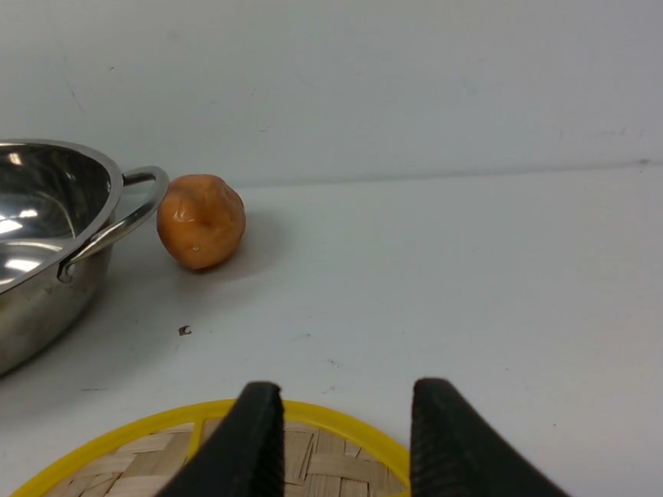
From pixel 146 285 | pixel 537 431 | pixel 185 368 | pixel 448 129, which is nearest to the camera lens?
pixel 537 431

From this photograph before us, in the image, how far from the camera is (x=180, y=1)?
53.8 centimetres

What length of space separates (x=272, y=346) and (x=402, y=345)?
3.04 inches

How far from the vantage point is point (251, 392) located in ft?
0.36

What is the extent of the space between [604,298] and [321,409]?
0.630 ft

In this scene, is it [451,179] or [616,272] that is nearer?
[616,272]

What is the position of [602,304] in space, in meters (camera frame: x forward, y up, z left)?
(0.416, -0.033, -0.161)

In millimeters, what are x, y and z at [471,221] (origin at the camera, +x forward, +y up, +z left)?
(515, 20, -104)

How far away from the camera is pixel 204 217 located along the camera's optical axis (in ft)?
1.50

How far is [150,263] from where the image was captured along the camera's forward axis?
0.51m

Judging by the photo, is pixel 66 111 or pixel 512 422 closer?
pixel 512 422

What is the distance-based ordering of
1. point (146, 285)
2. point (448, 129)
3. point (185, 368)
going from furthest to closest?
point (448, 129) → point (146, 285) → point (185, 368)

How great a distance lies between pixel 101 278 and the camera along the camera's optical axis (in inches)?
17.80

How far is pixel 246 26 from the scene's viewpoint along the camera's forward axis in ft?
1.79

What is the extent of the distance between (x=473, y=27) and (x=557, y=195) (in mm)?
144

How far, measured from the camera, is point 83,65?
1.887 ft

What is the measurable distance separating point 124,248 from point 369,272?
0.643 feet

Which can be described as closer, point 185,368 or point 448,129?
point 185,368

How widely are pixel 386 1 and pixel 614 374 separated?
31.8 cm

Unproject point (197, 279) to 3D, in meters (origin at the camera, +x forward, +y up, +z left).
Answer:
(0.485, -0.021, 0.094)

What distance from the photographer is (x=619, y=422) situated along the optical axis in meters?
0.34

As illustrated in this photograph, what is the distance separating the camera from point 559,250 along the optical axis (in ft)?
1.54

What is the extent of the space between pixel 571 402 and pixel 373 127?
30.8 cm
